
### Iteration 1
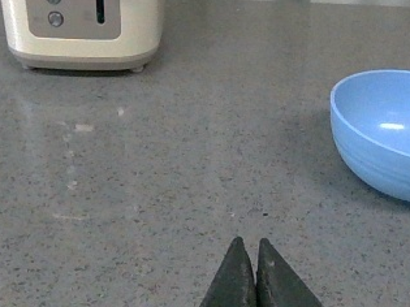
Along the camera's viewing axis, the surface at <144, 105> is 463 millimeters out.
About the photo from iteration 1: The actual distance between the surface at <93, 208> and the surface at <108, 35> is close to 197 millimeters.
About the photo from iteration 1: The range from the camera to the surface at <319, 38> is 637 millimeters.

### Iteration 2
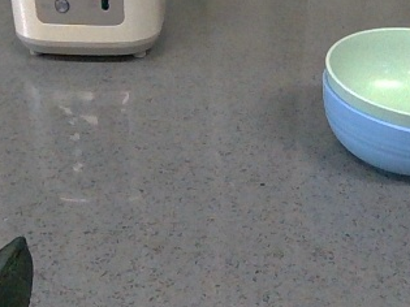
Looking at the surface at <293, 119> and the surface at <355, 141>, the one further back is the surface at <293, 119>.
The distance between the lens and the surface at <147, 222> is 327 millimeters.
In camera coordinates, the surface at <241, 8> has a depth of 707 millimeters.
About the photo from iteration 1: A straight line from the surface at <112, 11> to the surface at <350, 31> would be 337 millimeters long.
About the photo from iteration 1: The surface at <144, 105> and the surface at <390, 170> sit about 225 millimeters from each other.
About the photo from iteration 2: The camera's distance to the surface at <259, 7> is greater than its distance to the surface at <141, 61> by 182 millimeters.
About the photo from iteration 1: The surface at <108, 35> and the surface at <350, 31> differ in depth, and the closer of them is the surface at <108, 35>.
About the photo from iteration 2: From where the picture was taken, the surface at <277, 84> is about 498 millimeters away.
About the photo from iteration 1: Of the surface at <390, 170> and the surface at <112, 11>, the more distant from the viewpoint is the surface at <112, 11>.
